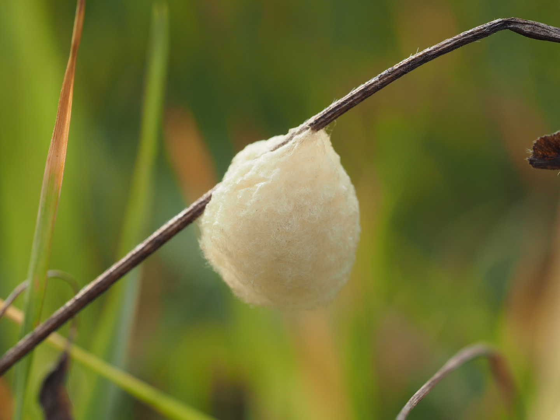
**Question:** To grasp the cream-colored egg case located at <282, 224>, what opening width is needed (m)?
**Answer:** About 0.009 m.

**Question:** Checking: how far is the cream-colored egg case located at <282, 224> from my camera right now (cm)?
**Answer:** About 3.9 cm.

